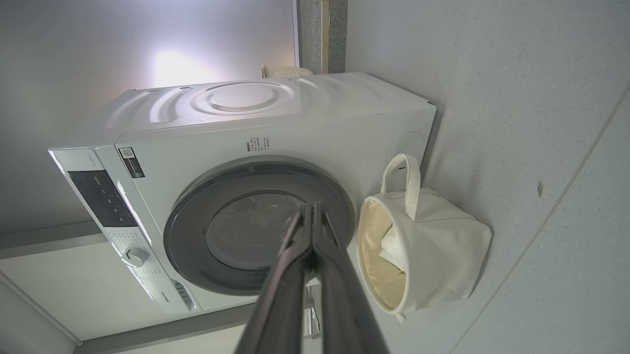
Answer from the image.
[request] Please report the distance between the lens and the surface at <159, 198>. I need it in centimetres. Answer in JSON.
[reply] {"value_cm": 52.3}
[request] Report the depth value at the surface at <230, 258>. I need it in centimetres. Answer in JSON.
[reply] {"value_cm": 71.1}
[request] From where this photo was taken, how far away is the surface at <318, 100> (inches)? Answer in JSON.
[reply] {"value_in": 25.4}
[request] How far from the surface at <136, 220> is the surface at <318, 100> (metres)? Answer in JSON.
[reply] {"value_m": 0.518}
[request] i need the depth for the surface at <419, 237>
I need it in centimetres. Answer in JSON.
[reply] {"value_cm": 49.7}
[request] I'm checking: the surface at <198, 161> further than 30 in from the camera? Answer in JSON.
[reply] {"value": false}
